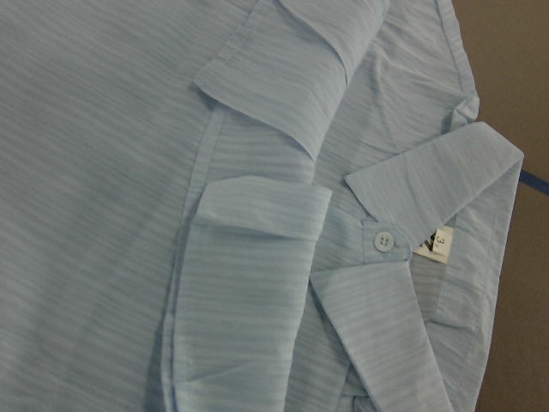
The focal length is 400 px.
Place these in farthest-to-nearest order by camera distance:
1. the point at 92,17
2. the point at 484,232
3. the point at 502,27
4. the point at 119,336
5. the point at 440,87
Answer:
the point at 502,27, the point at 440,87, the point at 484,232, the point at 92,17, the point at 119,336

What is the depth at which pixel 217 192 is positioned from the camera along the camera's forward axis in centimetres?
21.9

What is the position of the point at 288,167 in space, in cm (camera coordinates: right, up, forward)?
(0.7, 2.1, 22.8)

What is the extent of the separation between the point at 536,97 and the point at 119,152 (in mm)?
310

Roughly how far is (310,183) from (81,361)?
5.70 inches

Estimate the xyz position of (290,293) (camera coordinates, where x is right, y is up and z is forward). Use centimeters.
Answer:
(0.8, -4.8, 21.2)

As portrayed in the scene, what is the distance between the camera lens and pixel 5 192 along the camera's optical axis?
0.639ft

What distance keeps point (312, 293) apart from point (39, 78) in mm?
192

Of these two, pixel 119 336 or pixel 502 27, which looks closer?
pixel 119 336

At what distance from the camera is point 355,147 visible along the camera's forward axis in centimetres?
25.9

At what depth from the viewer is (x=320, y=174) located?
0.811 feet

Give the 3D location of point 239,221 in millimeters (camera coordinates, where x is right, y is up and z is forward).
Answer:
(-20, -9, 218)

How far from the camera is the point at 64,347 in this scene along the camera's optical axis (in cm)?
18.4

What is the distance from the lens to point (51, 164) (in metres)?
0.205

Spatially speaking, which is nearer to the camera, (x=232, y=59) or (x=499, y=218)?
(x=232, y=59)

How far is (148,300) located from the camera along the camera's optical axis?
19.9 centimetres

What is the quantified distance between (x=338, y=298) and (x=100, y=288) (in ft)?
0.414

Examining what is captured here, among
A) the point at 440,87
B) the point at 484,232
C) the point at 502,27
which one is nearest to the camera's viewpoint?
the point at 484,232

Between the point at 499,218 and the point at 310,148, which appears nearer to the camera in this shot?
the point at 310,148

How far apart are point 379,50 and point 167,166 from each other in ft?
0.572

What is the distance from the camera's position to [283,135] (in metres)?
0.230

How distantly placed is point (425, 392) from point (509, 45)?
27.3 cm

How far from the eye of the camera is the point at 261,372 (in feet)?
0.657
